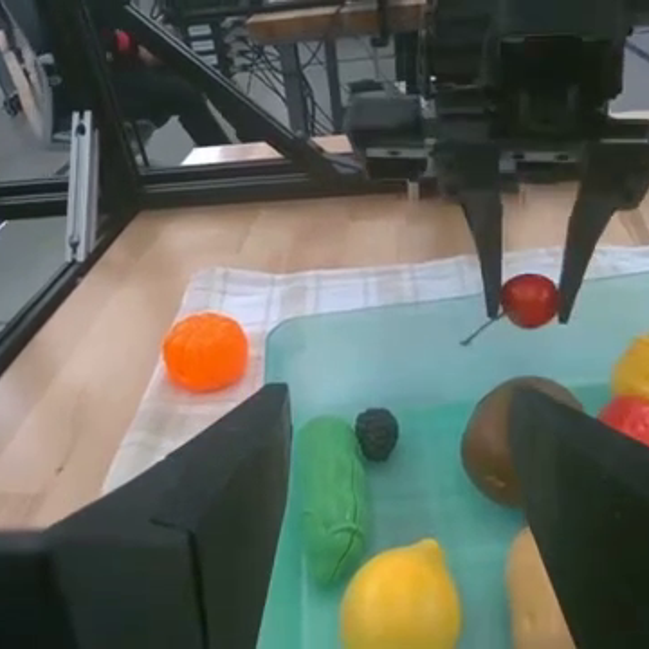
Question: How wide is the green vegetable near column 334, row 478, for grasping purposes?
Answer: 1.1 in.

